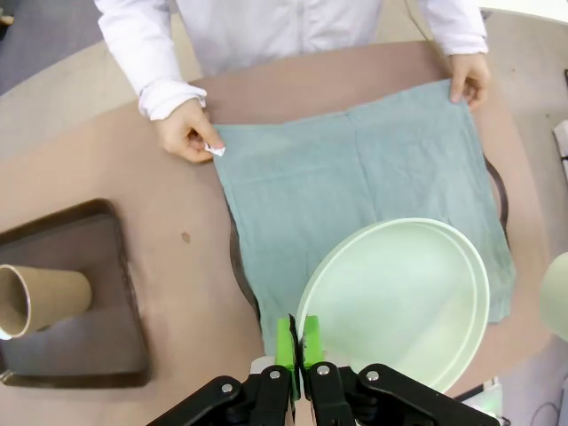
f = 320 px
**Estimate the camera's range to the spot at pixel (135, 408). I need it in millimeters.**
398 mm

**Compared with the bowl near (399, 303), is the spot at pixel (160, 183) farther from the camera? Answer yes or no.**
yes

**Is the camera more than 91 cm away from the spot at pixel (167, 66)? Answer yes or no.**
no

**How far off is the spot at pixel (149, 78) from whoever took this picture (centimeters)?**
38.0 cm

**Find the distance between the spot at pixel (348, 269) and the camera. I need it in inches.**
6.5 in

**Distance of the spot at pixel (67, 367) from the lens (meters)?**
0.386 m

